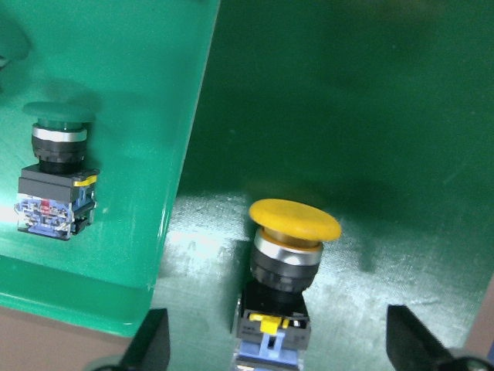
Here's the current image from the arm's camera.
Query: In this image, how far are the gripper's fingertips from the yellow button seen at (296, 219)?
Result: I'd put it at 4.6 centimeters.
